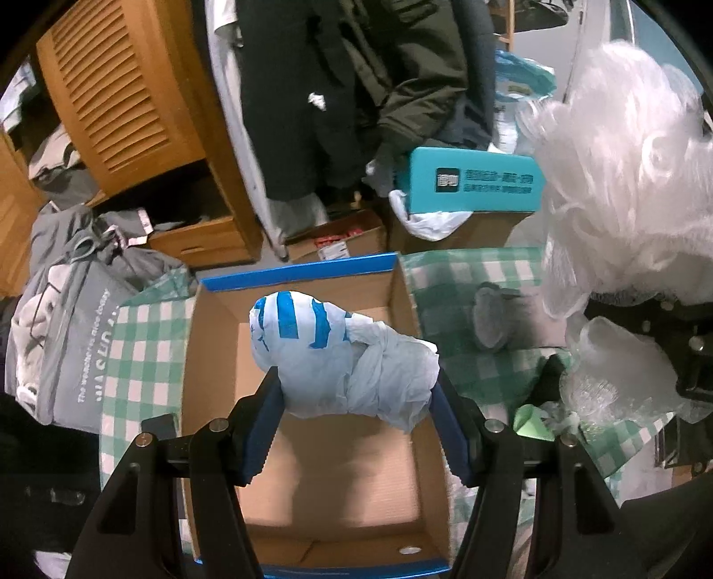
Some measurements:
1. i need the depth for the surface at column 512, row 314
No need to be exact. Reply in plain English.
The surface at column 512, row 314 sits about 0.29 m away.
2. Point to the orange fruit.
No orange fruit in view, so I can't say.
